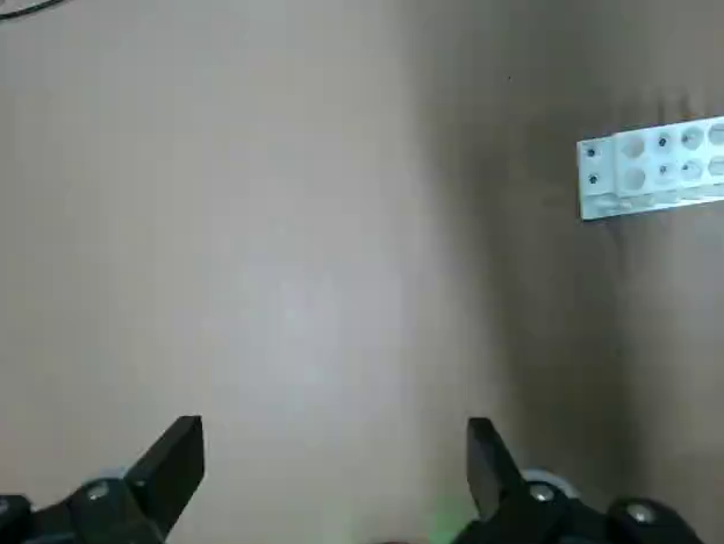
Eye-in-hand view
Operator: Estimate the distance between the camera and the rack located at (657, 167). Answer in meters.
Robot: 0.483 meters
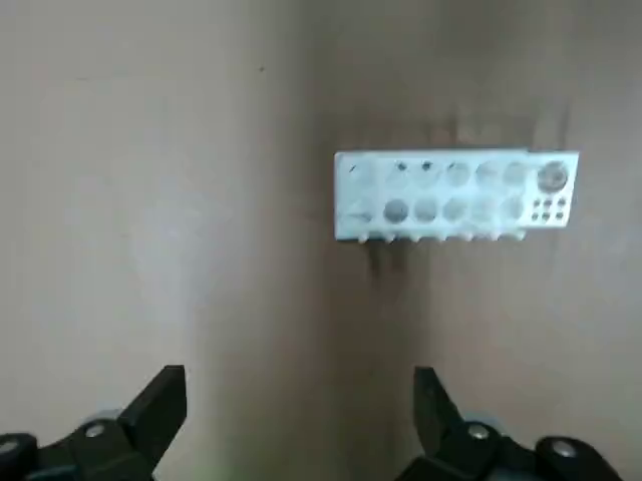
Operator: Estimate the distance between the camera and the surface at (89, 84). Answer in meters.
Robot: 0.410 meters
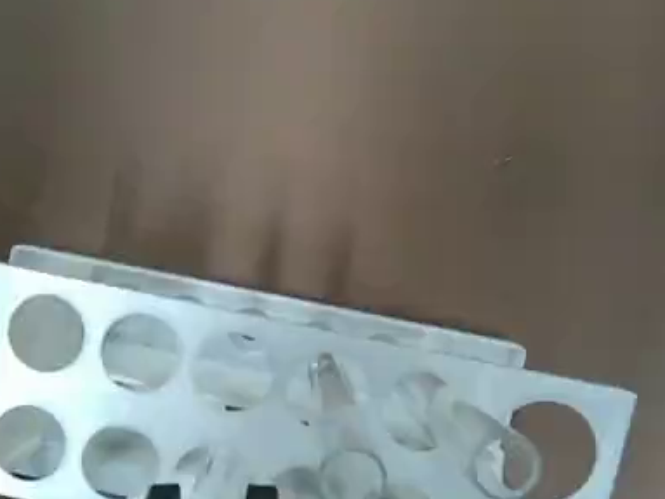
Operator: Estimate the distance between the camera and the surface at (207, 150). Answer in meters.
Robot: 0.288 meters
